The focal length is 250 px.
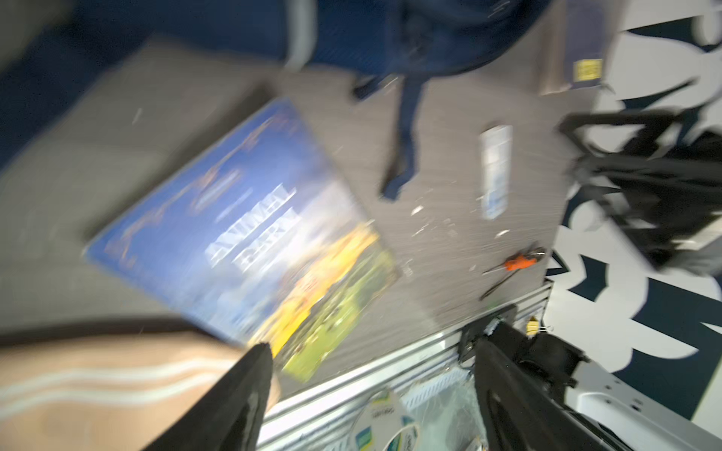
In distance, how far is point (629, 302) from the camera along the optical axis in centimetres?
57.7

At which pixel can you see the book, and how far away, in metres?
[250, 234], 0.198 metres

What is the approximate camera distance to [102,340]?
15.9cm

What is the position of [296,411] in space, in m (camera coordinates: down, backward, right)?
(0.206, -0.284, -0.081)

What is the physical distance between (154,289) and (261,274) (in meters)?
0.069

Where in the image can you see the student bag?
(352, 35)

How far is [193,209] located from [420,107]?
23.9 centimetres

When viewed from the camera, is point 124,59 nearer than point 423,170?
Yes

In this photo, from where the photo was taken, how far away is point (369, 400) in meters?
0.352

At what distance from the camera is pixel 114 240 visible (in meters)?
0.151

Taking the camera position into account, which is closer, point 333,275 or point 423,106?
point 333,275

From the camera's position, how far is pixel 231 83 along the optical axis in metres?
0.179

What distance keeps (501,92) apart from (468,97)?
81 mm

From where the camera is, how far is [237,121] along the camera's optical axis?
0.187m

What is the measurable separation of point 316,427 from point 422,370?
0.185m

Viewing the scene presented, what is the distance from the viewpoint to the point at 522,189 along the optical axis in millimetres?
481

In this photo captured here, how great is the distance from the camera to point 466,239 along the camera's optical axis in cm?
40.6

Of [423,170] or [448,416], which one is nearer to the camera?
[423,170]

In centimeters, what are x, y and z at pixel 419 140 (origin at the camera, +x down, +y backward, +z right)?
(-8.4, -29.7, 6.1)
